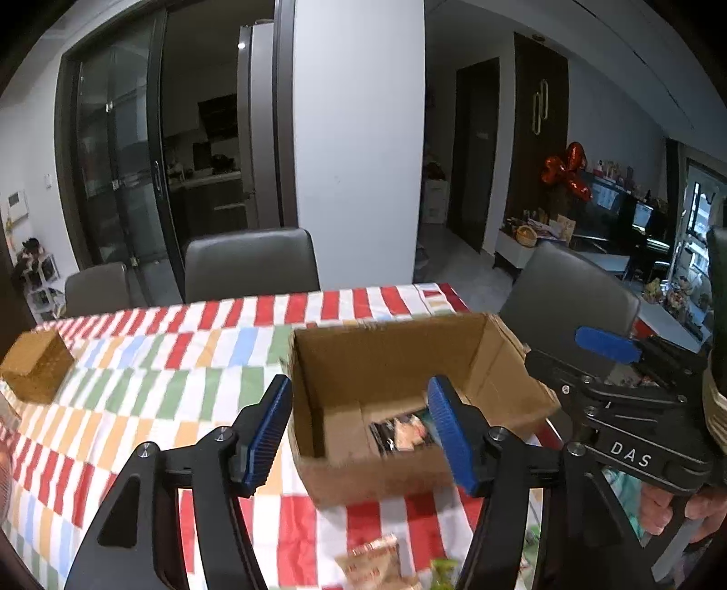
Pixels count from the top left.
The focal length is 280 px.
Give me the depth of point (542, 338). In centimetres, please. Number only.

66

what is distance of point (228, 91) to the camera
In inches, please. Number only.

87

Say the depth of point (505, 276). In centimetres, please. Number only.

230

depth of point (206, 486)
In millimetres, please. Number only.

54

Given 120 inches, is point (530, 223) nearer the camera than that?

Yes.

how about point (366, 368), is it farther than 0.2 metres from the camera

Yes.

